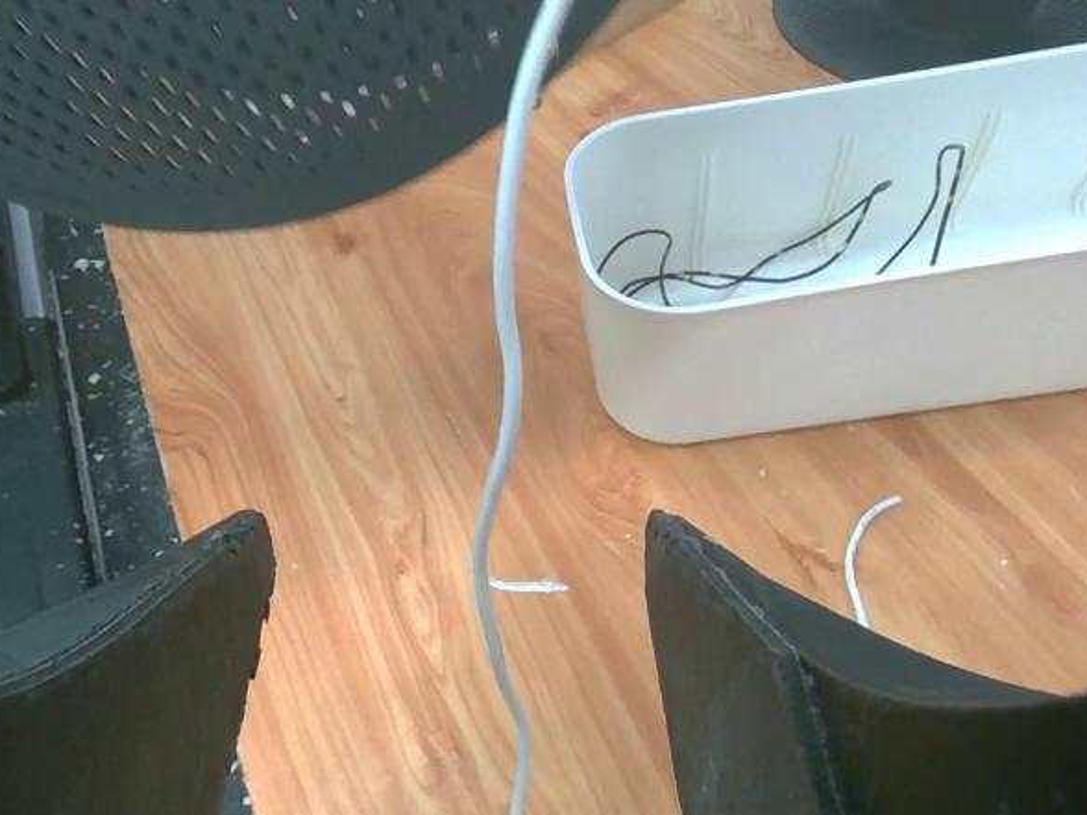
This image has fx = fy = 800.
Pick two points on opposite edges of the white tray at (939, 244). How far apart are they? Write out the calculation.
True size ≈ 12.2 cm
Edges: (915, 74), (963, 403)
Size in the image = √((963 − 915)² + (403 − 74)²) = 332 px
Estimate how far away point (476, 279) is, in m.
0.372
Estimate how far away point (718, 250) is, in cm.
34.7
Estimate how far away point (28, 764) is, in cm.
7.1
